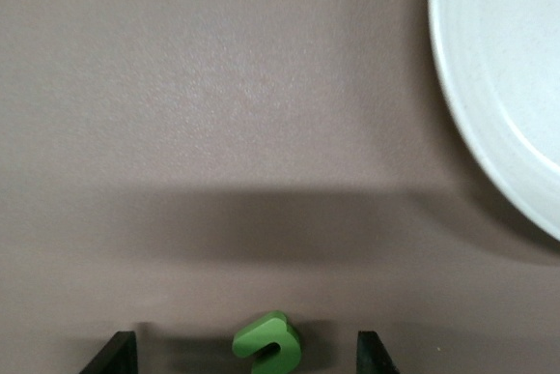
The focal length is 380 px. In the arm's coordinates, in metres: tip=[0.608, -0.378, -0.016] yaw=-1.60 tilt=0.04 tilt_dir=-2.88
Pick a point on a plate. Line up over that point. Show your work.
Plate: at (503, 16)
Spot straight below the gripper: (247, 339)
Error right in the image ≈ 0.099 m
Error up in the image ≈ 0.130 m
Image right, in the arm's axes = (cos(yaw), sin(yaw)) = (cos(-1.60), sin(-1.60)) = (-0.029, -1.000)
Image up, in the arm's axes = (-sin(yaw), cos(yaw)) = (1.000, -0.029)
Move = error right · image right + error up · image up = 0.099 · (-0.029, -1.000) + 0.130 · (1.000, -0.029) = (0.127, -0.103) m
Goal = tip + move = (0.608, -0.378) + (0.127, -0.103) = (0.735, -0.481) m
Distance to move = √(0.127² + (-0.103)²) = 0.164 m
Lined up already (within 0.02 m)? 0.164 ≥ 0.02, so no
